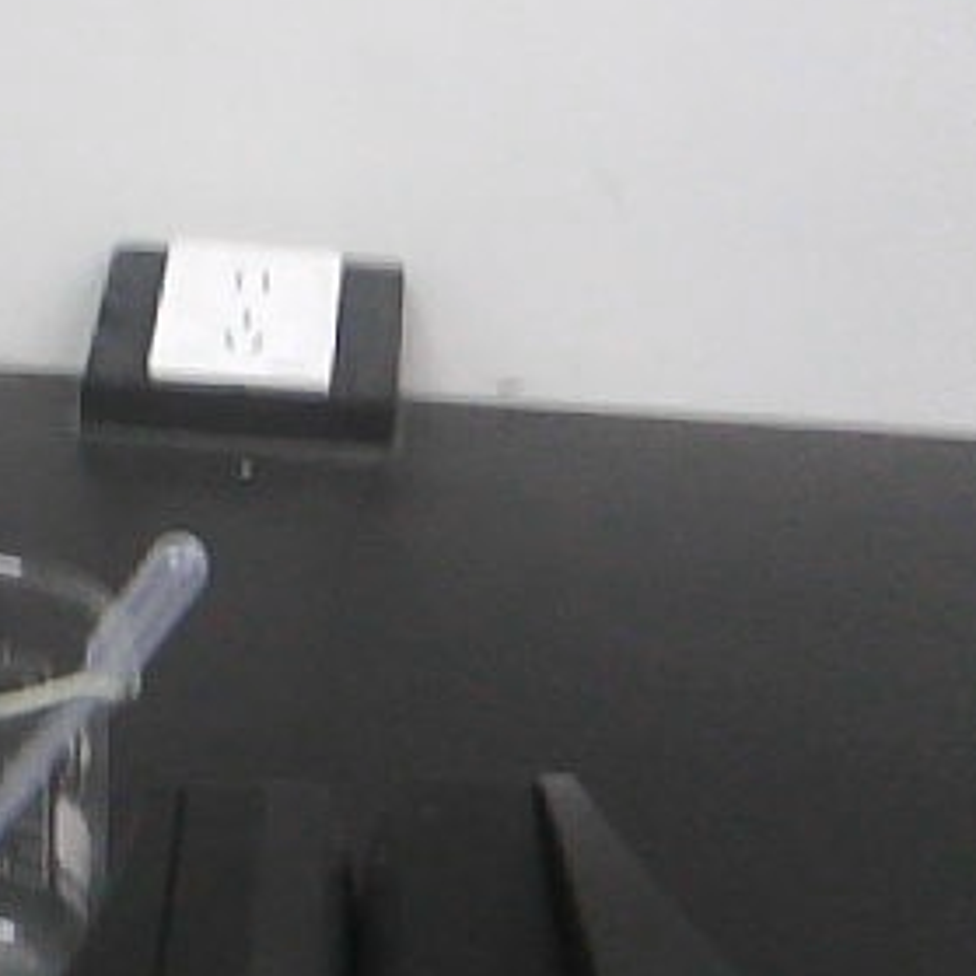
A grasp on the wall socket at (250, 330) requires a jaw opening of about 3.4 in.
